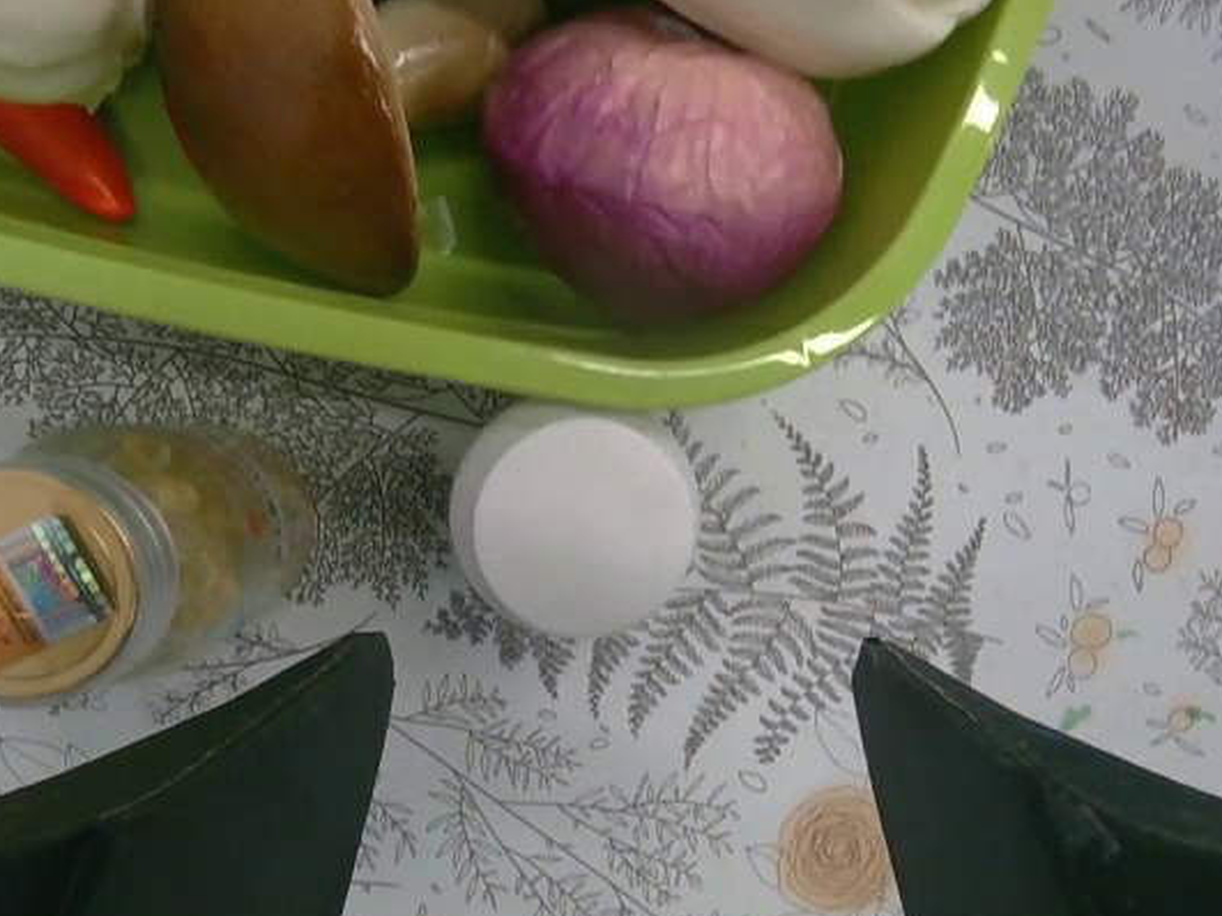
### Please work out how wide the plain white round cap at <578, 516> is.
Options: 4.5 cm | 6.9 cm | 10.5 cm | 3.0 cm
4.5 cm

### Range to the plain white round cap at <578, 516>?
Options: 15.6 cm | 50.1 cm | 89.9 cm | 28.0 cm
15.6 cm

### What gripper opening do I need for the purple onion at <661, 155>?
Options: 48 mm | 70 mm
70 mm

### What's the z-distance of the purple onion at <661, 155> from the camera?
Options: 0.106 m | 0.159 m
0.159 m

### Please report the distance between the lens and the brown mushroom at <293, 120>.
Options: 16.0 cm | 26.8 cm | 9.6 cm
16.0 cm

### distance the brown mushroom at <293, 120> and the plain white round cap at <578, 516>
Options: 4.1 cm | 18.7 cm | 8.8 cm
8.8 cm

